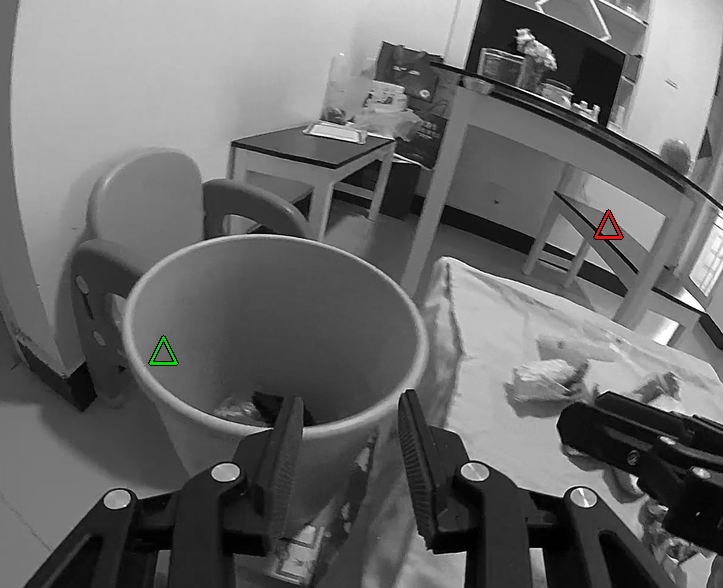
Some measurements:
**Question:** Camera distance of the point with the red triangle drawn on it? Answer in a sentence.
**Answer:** It's 127.2cm away.

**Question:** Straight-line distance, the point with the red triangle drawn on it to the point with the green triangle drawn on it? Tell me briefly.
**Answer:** Around 159.4cm, point to point.

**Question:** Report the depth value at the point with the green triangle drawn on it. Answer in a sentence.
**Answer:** Its depth is about 26.9cm.

